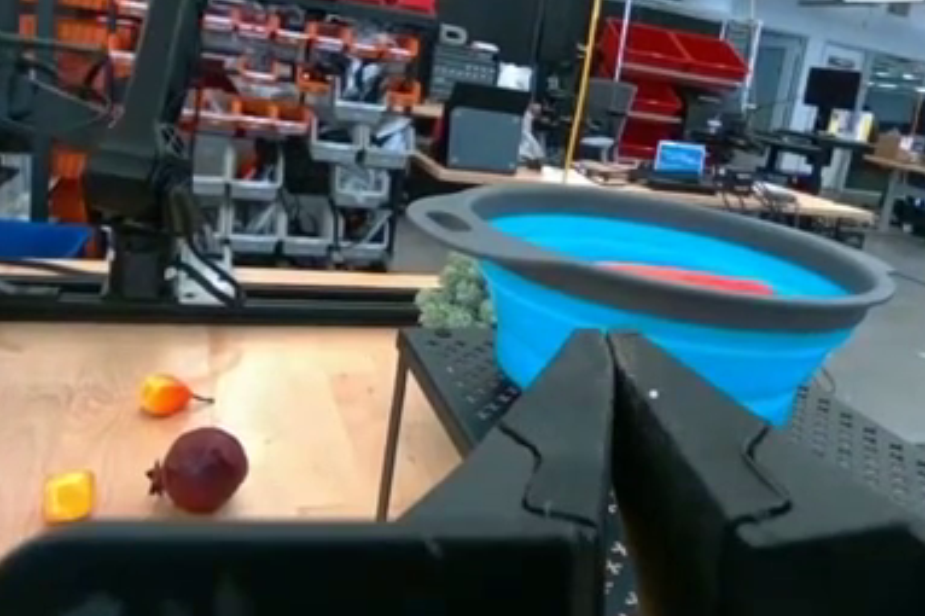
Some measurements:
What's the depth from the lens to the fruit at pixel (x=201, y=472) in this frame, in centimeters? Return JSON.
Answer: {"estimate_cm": 45.1}
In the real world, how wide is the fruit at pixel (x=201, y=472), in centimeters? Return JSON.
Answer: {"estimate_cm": 4.5}
